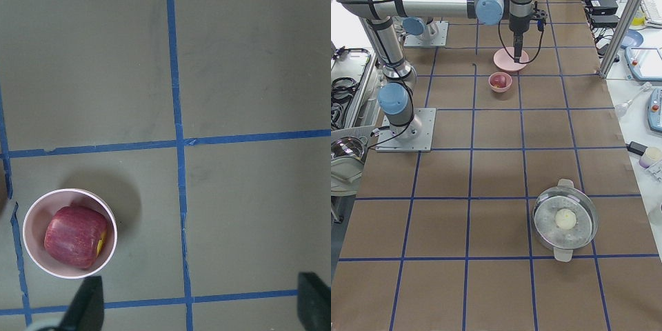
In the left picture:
### will need to grip the apple @ [76, 237], how wide is it
(Unit: cm) Roughly is fine. Reply in plain English.
The estimated width of the apple @ [76, 237] is 7 cm.

